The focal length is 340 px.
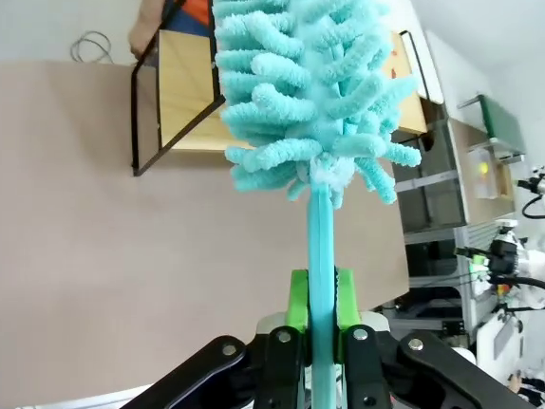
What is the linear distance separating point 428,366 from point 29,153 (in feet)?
2.008

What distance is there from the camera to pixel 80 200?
20.55 inches

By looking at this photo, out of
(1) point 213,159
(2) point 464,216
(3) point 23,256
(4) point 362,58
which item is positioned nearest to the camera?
(4) point 362,58

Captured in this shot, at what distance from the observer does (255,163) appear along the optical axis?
12.3cm

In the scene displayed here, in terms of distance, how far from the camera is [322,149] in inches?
4.97

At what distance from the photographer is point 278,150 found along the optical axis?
0.118 metres

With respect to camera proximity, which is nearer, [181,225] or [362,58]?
[362,58]

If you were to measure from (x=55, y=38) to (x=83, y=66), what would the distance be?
102.6cm

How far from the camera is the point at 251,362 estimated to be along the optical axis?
0.340ft

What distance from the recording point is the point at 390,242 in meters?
0.998

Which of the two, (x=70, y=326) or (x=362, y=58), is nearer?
(x=362, y=58)

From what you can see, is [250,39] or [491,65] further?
[491,65]

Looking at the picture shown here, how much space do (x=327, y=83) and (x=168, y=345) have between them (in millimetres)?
581

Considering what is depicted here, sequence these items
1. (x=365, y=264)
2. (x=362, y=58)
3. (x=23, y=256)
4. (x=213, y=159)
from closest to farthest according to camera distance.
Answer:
(x=362, y=58) < (x=23, y=256) < (x=213, y=159) < (x=365, y=264)

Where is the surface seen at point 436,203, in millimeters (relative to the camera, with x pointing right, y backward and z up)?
(1377, -2680, 5)

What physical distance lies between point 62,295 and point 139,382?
0.204 metres

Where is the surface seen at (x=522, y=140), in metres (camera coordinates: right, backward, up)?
(2.036, -2.252, 0.513)

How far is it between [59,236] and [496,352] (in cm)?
238.2

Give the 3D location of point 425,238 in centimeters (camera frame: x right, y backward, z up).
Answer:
(91.4, -191.3, -20.6)

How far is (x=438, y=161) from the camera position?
6.839ft

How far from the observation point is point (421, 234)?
193.7 centimetres

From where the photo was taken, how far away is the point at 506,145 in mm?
1857

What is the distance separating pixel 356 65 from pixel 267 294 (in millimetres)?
649
